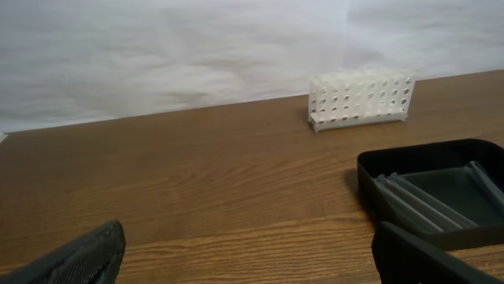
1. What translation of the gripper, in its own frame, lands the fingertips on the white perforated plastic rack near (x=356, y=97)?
7.2 in right, 2.1 in down, 14.7 in forward
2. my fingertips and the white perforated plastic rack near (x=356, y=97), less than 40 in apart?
yes
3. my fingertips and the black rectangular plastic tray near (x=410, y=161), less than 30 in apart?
yes
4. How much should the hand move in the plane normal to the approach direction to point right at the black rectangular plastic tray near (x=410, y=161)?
8.5 in right, 4.0 in down
